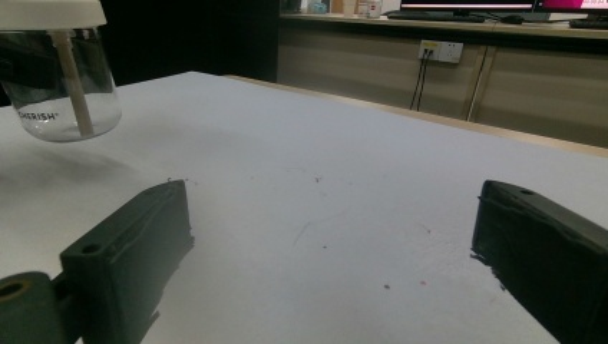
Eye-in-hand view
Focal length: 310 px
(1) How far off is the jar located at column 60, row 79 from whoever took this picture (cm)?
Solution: 22 centimeters
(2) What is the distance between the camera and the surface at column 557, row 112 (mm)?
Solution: 1248 millimeters
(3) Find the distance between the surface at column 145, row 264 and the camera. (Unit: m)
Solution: 0.07 meters
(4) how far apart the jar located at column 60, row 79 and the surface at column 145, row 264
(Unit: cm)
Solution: 22 centimeters
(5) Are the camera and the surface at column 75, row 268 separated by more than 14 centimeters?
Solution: no
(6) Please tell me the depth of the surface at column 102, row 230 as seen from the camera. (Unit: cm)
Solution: 6 centimeters
